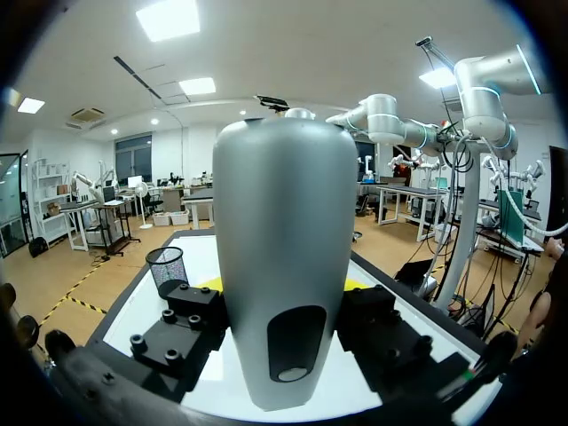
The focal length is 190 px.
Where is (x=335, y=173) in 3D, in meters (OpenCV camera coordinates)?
(0.018, -0.011, 0.062)

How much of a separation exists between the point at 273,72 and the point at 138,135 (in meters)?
4.809

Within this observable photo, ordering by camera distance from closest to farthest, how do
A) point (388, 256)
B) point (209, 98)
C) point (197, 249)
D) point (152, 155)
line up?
point (197, 249) → point (388, 256) → point (209, 98) → point (152, 155)

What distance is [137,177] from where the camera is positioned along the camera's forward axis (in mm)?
4340

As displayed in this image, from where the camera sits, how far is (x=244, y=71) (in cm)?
233.4

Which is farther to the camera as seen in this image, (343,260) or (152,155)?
(152,155)

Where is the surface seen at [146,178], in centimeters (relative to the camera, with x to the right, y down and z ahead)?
(-421.8, -86.5, 462.2)

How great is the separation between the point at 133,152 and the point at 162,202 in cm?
244.4

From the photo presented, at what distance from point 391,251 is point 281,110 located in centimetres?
215.8

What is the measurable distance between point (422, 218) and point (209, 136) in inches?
208.96

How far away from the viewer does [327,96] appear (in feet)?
11.285

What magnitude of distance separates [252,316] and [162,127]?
5.910m

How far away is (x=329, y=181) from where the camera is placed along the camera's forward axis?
61 mm

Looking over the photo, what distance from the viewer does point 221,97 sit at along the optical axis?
10.705ft

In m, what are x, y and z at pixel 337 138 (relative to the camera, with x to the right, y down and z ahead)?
(0.019, -0.024, 0.061)

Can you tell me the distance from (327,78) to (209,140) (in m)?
3.557

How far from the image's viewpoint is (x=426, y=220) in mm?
2705

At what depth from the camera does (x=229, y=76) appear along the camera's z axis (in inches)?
96.55

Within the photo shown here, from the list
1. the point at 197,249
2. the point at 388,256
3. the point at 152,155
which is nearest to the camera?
the point at 197,249

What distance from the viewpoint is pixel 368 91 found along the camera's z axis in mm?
2941

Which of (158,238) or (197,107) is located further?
(197,107)

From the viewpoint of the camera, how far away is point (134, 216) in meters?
4.067
